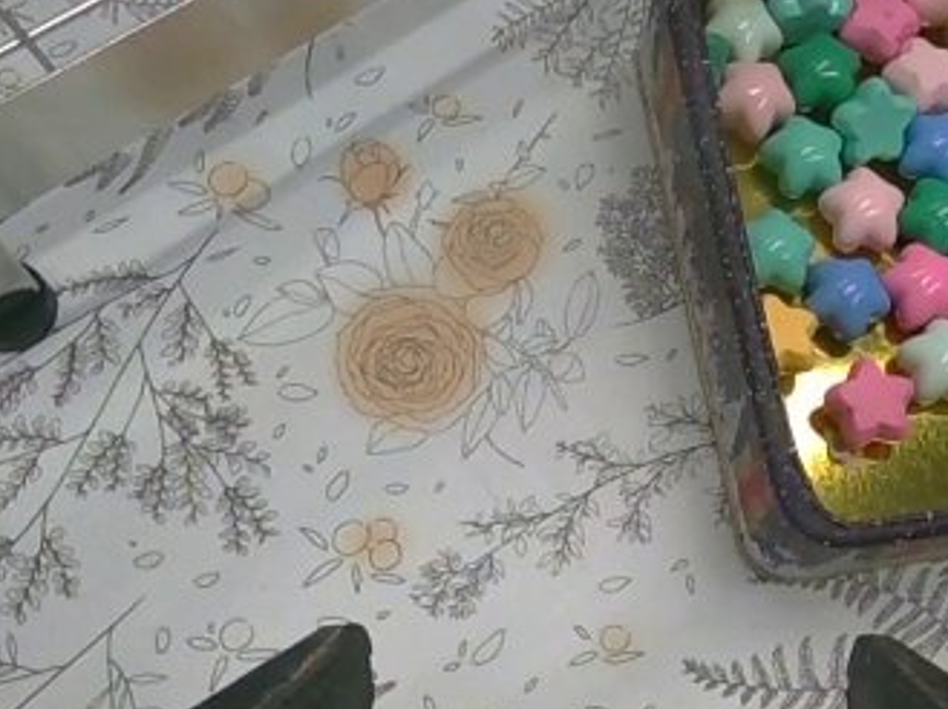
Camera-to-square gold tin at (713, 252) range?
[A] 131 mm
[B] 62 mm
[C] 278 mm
[C]
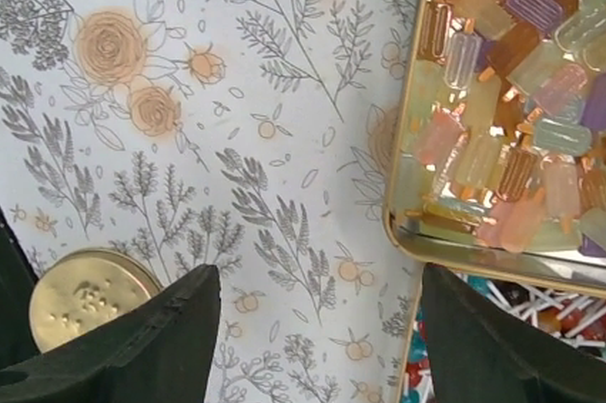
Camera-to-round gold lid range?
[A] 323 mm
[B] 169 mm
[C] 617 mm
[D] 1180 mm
[A]
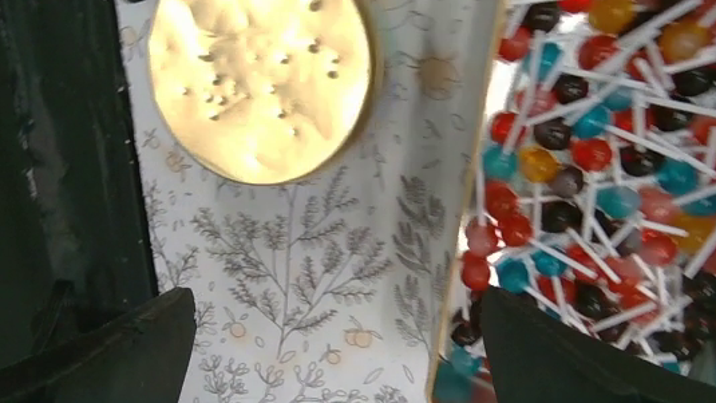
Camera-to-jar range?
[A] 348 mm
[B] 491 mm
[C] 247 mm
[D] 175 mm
[D]
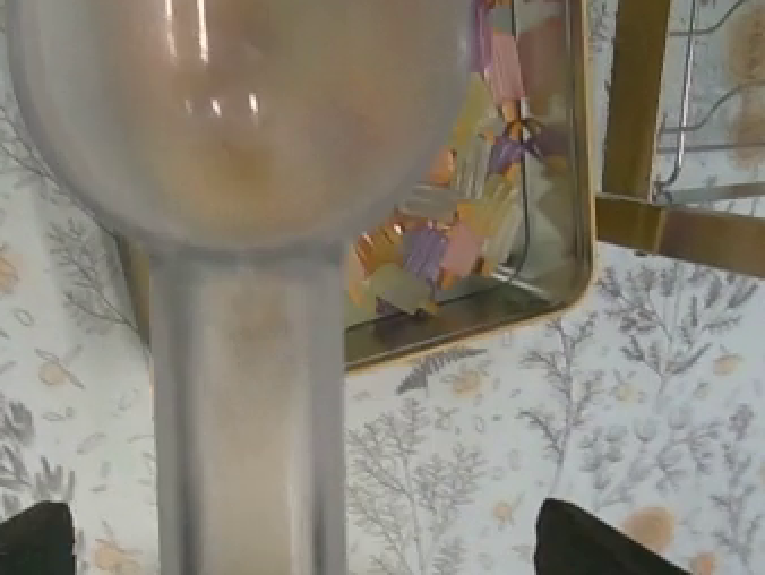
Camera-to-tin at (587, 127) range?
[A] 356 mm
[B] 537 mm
[A]
